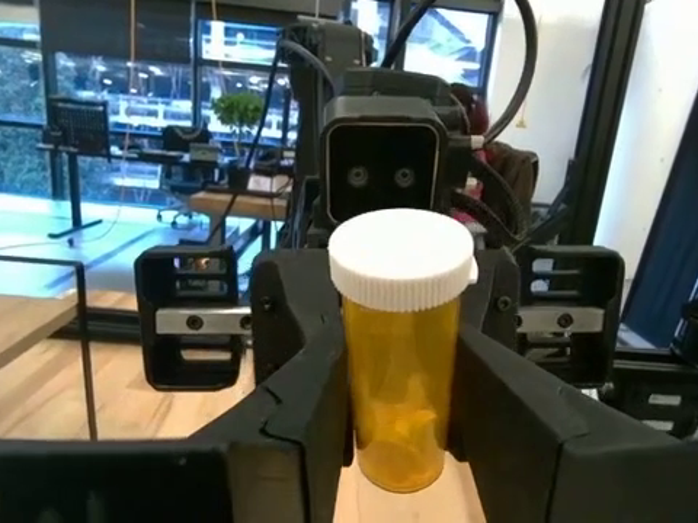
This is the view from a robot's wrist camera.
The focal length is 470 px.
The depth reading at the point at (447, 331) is 87mm.
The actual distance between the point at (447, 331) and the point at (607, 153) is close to 596mm.
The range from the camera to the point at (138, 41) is 3712mm.
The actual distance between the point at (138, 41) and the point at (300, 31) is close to 3976mm.
